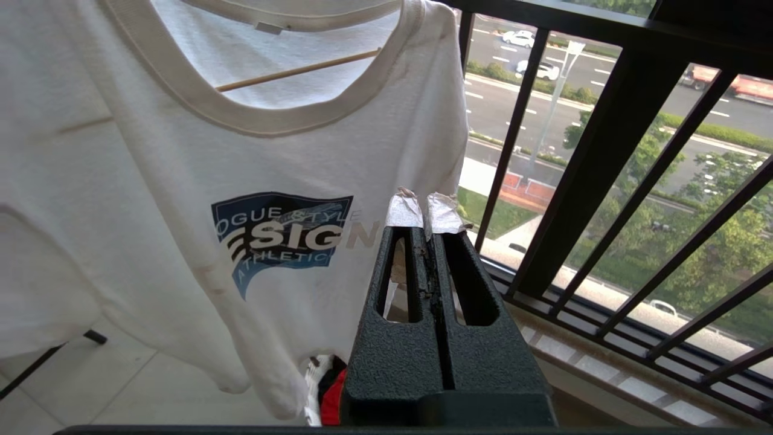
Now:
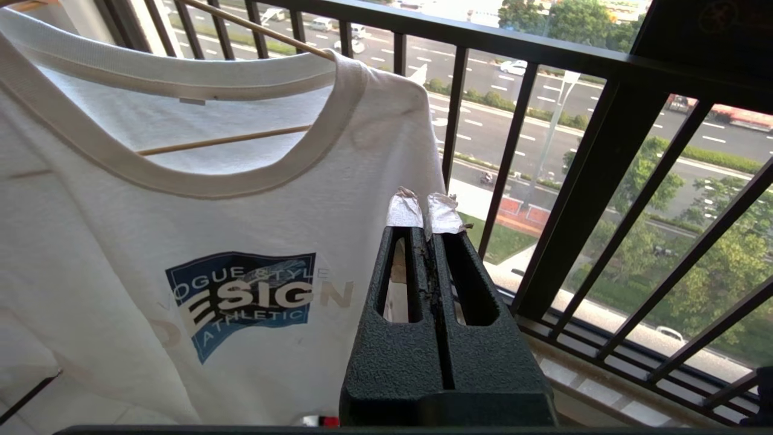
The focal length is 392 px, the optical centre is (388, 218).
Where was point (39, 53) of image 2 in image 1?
out of view
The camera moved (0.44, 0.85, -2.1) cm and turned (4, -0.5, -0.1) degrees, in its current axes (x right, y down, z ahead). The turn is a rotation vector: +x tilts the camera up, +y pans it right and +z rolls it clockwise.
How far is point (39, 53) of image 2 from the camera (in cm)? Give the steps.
Same point in image 1: out of view, so can't triangulate
Depth by eye ≈ 20.9 cm
